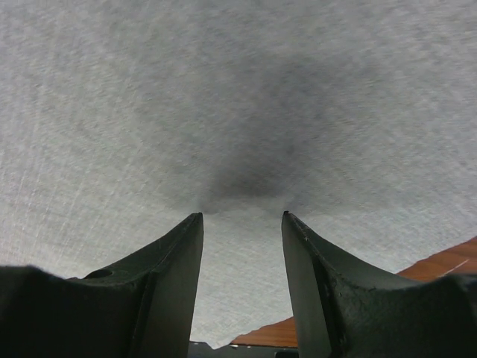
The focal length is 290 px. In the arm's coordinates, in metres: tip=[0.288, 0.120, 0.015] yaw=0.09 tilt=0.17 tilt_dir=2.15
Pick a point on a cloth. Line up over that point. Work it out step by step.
Cloth: pixel (150, 112)
Spot straight below the gripper: (242, 210)
Offset right in the image ≈ -0.036 m
Offset up in the image ≈ 0.057 m
Image right, in the arm's axes = (cos(yaw), sin(yaw)) = (cos(0.09), sin(0.09)) = (0.996, 0.090)
Image up, in the arm's axes = (-sin(yaw), cos(yaw)) = (-0.090, 0.996)
Move = offset right × image right + offset up × image up = -0.036 × (0.996, 0.090) + 0.057 × (-0.090, 0.996) = (-0.041, 0.054) m
Goal = tip + move = (0.288, 0.120) + (-0.041, 0.054) = (0.247, 0.174) m
Length of the move = √((-0.041)² + 0.054²) = 0.068 m
Lined up to begin with (within 0.02 m)? 0.068 ≥ 0.02, so no
